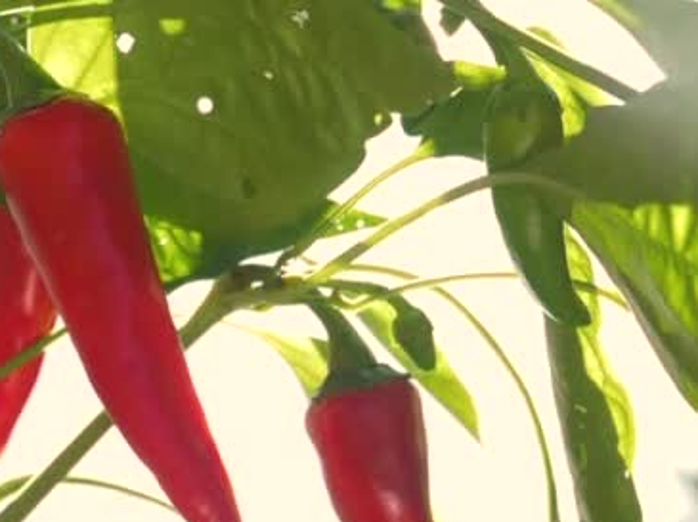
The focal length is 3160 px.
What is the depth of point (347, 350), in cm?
63.3
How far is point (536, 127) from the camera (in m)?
0.550
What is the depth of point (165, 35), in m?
0.568
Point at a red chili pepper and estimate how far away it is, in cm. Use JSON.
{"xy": [117, 301], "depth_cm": 57.9}
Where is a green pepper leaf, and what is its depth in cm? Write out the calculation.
Position in the image: (425, 377)
Opposite edges: (366, 306), (480, 436)
Apparent size = sqrt((480 - 366)^2 + (436 - 306)^2) = 173 px
True size ≈ 3.9 cm
Depth = focal length * true size / apparent size = 3160 * 3.9 / 173 = 71.2 cm
